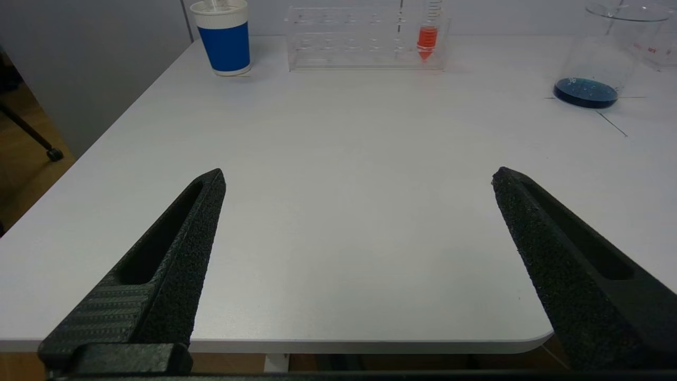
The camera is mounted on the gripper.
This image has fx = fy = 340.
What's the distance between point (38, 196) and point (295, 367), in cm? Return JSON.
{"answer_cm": 191.0}
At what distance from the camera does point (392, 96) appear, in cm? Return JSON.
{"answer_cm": 45.9}
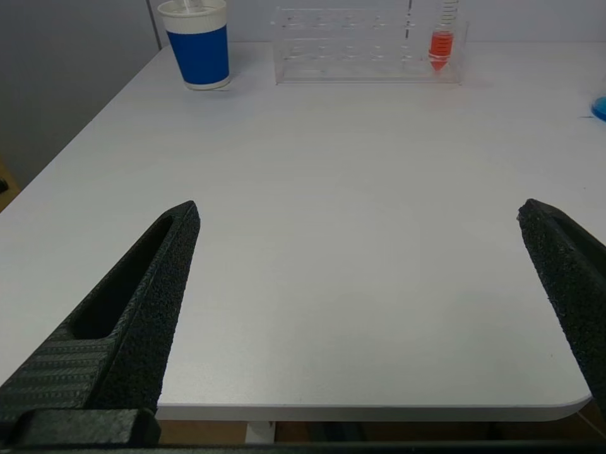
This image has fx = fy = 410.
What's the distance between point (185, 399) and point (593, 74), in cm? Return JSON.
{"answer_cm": 62.2}
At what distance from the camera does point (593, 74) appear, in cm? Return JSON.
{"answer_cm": 52.0}
